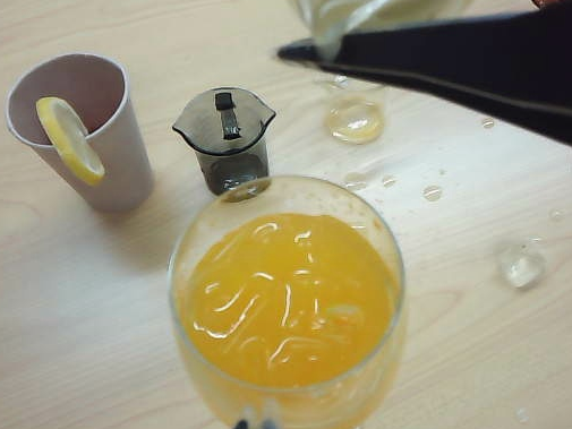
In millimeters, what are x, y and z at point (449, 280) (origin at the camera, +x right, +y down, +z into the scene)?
(112, 45, 347)

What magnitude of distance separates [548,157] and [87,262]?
353 mm

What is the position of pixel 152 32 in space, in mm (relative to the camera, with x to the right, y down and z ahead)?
(-123, -168, 490)

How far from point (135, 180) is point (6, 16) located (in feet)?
0.891

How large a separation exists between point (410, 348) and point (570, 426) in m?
0.101

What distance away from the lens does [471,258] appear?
354 mm

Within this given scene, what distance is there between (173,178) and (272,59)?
0.479 feet

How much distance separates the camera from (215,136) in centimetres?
39.3

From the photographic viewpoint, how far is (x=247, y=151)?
0.340 meters

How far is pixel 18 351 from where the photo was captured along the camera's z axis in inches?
13.34

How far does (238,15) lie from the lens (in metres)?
0.496

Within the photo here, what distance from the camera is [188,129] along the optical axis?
0.357 m

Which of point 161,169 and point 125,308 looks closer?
point 125,308

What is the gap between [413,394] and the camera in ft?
1.017

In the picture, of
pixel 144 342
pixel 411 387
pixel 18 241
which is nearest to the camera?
pixel 411 387

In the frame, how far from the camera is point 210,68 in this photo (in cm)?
46.3

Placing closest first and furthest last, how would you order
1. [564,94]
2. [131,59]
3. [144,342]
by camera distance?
1. [564,94]
2. [144,342]
3. [131,59]

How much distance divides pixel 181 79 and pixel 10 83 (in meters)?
0.150

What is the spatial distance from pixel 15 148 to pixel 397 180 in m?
0.306

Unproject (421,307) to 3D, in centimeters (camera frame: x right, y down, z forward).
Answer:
(9.1, 6.2, 33.8)

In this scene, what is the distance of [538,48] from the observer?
0.315ft

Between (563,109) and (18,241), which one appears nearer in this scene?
(563,109)

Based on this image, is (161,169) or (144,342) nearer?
(144,342)
